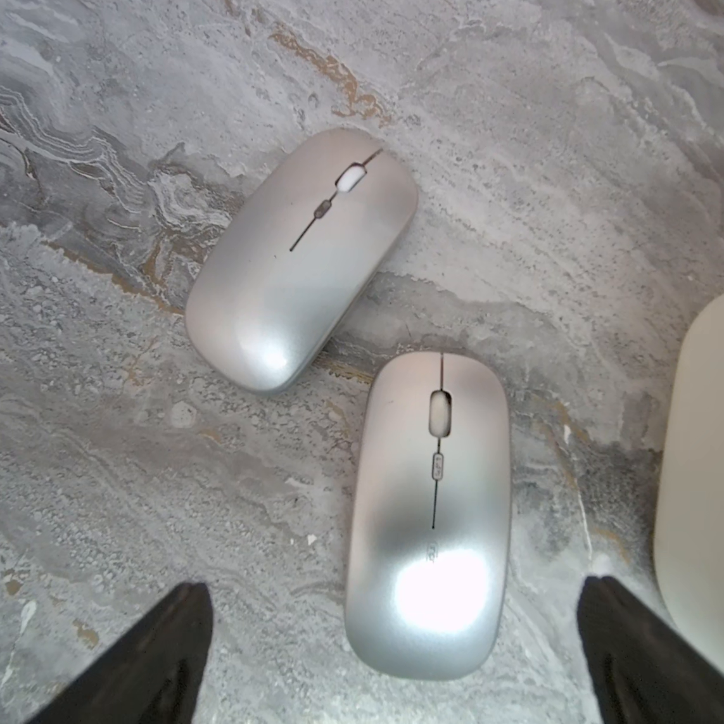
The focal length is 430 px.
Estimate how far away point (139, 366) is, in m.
0.175
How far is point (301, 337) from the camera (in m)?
0.159
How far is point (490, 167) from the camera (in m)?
0.195
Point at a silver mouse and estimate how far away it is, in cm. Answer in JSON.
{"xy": [315, 228], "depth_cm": 16.0}
